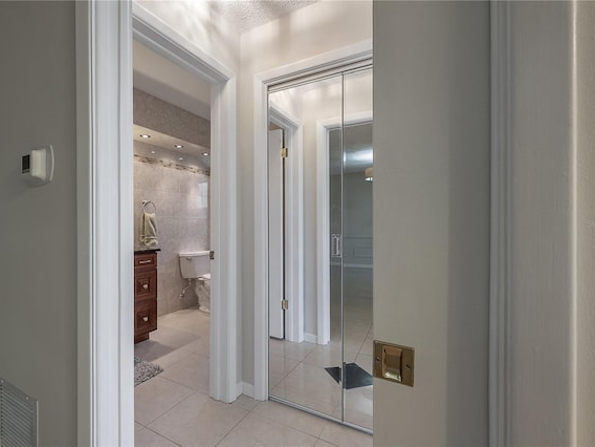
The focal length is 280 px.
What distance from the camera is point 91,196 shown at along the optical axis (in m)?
0.90

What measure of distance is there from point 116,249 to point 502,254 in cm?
108

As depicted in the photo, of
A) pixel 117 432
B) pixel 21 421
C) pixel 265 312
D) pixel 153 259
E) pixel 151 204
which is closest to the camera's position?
pixel 117 432

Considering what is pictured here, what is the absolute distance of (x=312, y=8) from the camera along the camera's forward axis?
1.85 meters

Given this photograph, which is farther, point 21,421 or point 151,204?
point 151,204

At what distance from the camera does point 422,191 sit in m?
0.48

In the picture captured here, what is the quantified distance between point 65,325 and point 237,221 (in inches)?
46.5

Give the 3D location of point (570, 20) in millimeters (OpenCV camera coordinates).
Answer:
(350, -260, 373)

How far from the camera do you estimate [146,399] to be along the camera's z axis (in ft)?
6.49

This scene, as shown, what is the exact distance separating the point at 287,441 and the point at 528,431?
1631 mm

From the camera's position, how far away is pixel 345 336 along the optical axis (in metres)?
2.10

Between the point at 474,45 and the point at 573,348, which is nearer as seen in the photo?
the point at 573,348

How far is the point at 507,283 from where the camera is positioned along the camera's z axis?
40cm

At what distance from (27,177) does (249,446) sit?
67.8 inches

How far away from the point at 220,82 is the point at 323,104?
769mm

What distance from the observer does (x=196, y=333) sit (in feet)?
10.7

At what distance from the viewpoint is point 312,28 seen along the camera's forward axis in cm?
185

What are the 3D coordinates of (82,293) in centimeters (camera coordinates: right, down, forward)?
(-72, 23, 92)

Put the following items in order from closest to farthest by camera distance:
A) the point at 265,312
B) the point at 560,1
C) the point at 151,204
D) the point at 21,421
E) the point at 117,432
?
the point at 560,1, the point at 117,432, the point at 21,421, the point at 265,312, the point at 151,204

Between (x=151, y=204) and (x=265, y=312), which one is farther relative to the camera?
(x=151, y=204)

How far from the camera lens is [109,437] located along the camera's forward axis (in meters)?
0.94

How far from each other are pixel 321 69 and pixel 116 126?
135 centimetres

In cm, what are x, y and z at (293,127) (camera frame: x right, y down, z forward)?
(-3, -77, 225)
